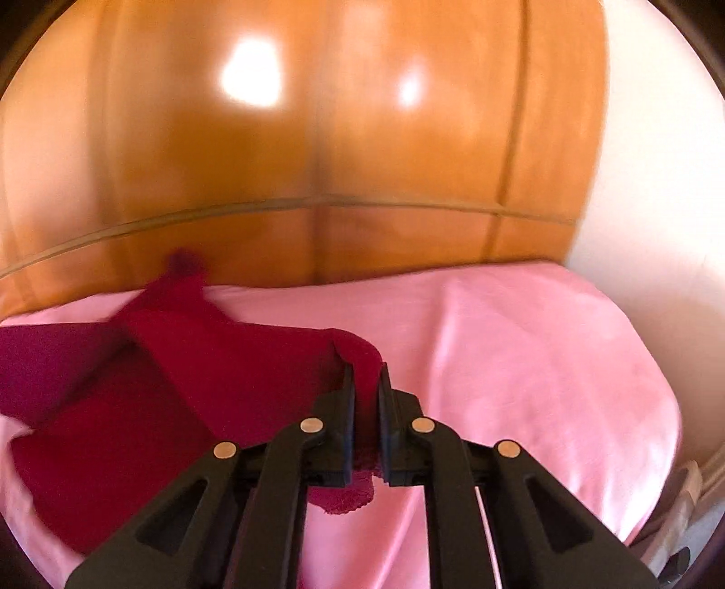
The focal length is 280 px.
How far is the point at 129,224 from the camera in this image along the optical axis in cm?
39.9

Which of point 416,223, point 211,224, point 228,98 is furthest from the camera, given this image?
point 416,223

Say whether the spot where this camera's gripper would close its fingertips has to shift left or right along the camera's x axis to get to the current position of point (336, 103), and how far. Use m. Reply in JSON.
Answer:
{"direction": "left", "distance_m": 0.043}

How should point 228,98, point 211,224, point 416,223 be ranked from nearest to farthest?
point 228,98, point 211,224, point 416,223

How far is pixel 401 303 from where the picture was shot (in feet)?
1.664

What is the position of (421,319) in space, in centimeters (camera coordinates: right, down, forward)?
(10.2, 2.4, 47.7)

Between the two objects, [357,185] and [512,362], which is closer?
[512,362]

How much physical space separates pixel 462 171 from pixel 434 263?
0.230 metres

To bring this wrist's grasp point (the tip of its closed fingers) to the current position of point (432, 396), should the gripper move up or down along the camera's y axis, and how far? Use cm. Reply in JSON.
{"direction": "down", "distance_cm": 8.4}

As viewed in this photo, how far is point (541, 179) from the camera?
51.6 centimetres

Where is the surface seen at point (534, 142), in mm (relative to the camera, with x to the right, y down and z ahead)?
(367, -348, 443)

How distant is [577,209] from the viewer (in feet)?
1.953

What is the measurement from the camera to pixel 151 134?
1.017ft

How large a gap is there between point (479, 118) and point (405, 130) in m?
0.149

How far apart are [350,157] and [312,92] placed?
0.138m

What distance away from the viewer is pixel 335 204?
1.658 feet

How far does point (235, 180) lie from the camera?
424 millimetres

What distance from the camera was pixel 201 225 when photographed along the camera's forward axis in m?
0.460

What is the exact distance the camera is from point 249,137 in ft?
1.235

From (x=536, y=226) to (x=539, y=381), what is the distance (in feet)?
1.456

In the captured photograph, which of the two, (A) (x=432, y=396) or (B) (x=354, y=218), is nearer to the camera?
(A) (x=432, y=396)

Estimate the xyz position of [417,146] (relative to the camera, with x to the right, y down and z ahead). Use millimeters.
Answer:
(99, -286, 442)

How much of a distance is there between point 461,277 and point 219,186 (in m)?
0.517

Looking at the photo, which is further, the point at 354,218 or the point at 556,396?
the point at 354,218

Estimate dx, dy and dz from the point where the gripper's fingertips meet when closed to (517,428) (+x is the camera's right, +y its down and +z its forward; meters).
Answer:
(0.206, 0.128, 0.179)

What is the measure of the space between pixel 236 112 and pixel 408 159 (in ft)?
1.028

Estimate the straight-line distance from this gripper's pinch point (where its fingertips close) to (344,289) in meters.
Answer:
0.408
